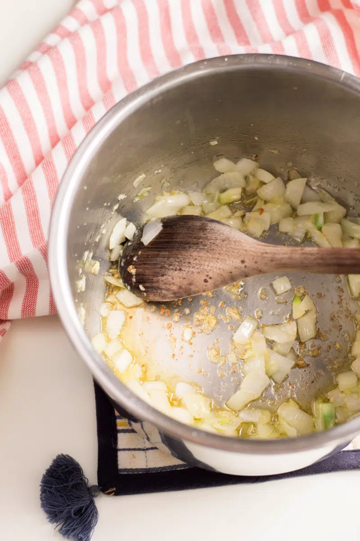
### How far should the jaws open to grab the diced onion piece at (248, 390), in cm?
1.4 centimetres

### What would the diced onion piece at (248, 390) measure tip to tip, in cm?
3.2 centimetres

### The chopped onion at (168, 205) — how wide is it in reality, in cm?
1.5 centimetres

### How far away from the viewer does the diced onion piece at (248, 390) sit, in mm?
491 millimetres

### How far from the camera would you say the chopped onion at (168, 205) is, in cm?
53.8 centimetres

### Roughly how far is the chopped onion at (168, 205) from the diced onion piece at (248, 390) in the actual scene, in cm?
14.3 centimetres

